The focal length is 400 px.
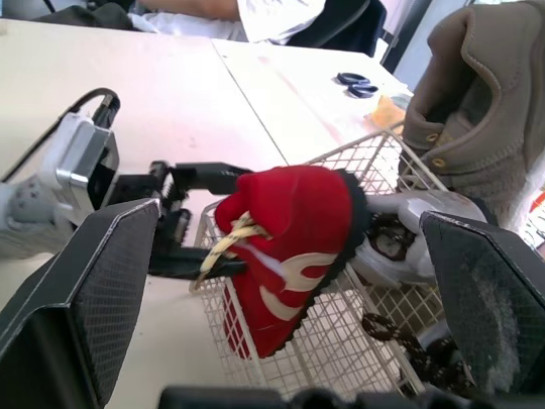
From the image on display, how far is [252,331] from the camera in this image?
0.253 metres

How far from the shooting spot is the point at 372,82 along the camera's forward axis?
851mm

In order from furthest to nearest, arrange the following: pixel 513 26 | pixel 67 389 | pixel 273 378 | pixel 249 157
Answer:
pixel 249 157, pixel 273 378, pixel 513 26, pixel 67 389

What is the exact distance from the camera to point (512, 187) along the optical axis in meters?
0.265

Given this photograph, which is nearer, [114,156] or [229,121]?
[114,156]

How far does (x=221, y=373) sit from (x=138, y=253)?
0.832 feet

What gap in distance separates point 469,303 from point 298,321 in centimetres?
17.8

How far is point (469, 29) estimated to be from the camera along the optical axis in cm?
23.3

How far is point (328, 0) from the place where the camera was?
107.4cm

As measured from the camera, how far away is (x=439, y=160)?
0.832 ft

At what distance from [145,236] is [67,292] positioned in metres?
0.035

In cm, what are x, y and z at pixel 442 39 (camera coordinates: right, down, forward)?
(10.6, -10.3, 24.4)

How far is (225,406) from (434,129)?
0.250 metres

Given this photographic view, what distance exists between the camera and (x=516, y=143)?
0.822 ft

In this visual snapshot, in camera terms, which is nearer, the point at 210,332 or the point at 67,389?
the point at 67,389

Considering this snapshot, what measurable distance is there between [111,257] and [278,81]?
0.682 metres

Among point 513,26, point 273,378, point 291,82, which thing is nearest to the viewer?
point 513,26

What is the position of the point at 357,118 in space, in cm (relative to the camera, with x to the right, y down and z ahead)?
(14.6, -14.7, 67.6)

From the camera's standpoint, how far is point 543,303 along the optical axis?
0.063m

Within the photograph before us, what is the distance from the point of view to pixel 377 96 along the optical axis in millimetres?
760

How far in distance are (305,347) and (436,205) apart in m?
0.180

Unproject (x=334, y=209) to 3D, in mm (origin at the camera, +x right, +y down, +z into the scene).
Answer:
(33, 3, 213)

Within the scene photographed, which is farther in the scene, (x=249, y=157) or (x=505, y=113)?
(x=249, y=157)
